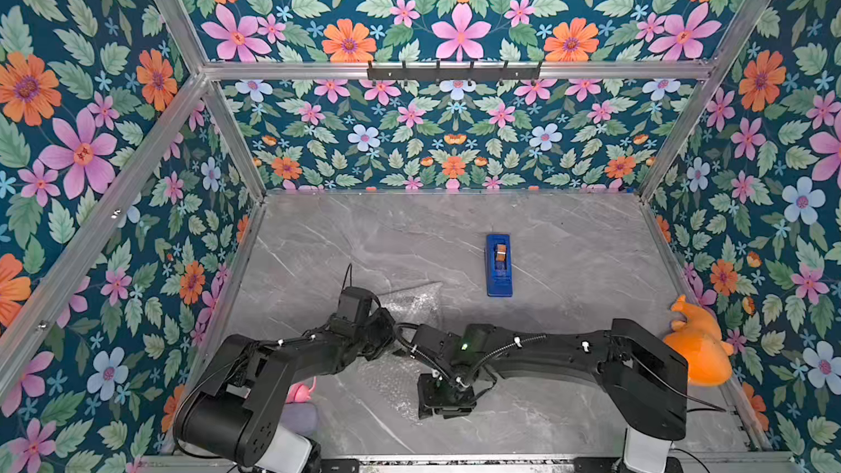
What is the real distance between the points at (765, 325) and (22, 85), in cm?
135.6
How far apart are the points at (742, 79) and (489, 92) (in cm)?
55.4
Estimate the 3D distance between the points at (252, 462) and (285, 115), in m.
0.844
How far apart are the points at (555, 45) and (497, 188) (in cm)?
45.0
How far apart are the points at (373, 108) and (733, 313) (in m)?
0.992
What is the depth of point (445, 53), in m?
0.928
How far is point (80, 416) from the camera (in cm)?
65.7
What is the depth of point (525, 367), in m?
0.545
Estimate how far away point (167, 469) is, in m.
0.780
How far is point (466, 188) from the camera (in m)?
1.255
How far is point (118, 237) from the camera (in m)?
0.733
